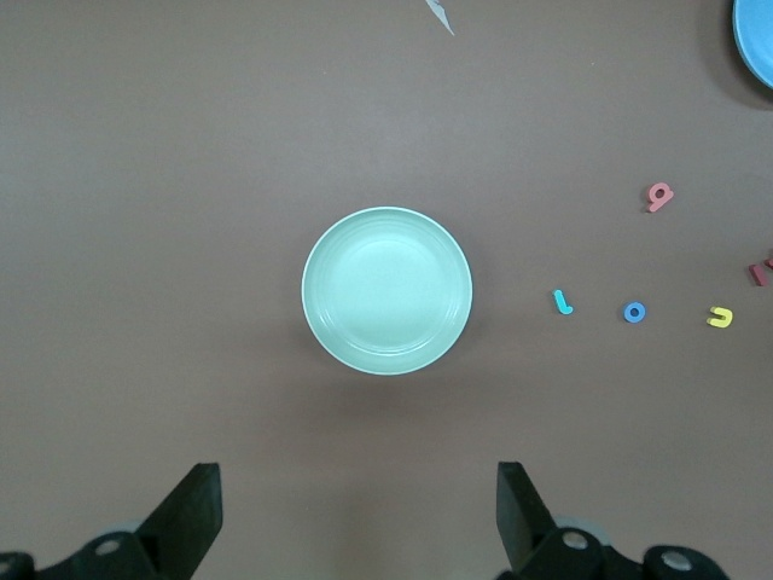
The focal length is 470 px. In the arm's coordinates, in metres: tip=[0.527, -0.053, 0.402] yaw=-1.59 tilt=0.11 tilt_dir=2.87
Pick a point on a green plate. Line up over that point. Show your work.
Green plate: at (388, 280)
Spot straight below the gripper: (390, 281)
Offset right in the image ≈ -0.003 m
Offset up in the image ≈ 0.001 m
Image right, in the arm's axes = (cos(yaw), sin(yaw)) = (cos(-1.59), sin(-1.59)) = (-0.019, -1.000)
Image up, in the arm's axes = (-sin(yaw), cos(yaw)) = (1.000, -0.019)
Move = offset right × image right + offset up × image up = -0.003 × (-0.019, -1.000) + 0.001 × (1.000, -0.019) = (0.001, 0.003) m
Goal = tip + move = (0.527, -0.053) + (0.001, 0.003) = (0.528, -0.050) m
Length of the move = √(0.001² + 0.003²) = 0.003 m
Lined up before moving (within 0.02 m)? 0.003 < 0.02, so yes
